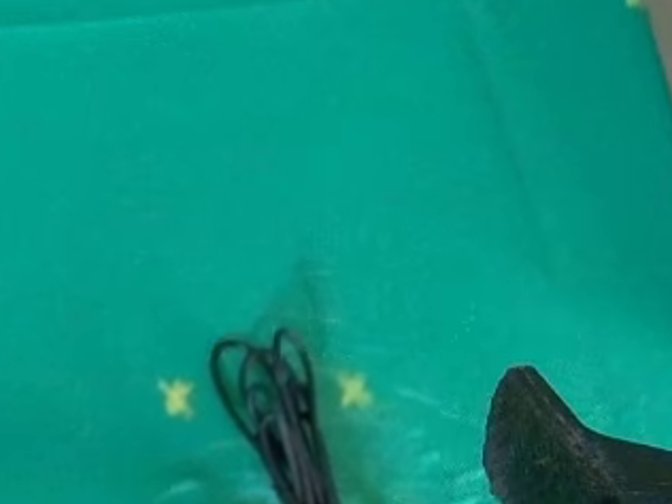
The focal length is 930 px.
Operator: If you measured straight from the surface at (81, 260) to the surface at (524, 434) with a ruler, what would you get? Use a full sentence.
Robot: A straight line from the surface at (81, 260) to the surface at (524, 434) would be 243 mm long.
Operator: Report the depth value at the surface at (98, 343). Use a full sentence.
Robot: The surface at (98, 343) appears at a camera distance of 337 mm.
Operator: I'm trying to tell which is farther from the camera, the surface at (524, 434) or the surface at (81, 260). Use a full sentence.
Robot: Given the surface at (524, 434) and the surface at (81, 260), the farther one from the lens is the surface at (81, 260).
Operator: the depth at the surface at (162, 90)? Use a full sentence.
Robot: The surface at (162, 90) has a depth from the camera of 389 mm.
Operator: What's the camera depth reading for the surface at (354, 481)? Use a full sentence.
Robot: The scene depth at the surface at (354, 481) is 343 mm.
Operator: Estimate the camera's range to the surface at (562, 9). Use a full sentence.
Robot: The camera is separated from the surface at (562, 9) by 460 mm.
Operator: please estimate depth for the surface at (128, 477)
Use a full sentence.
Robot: The camera sees the surface at (128, 477) at a depth of 320 mm.
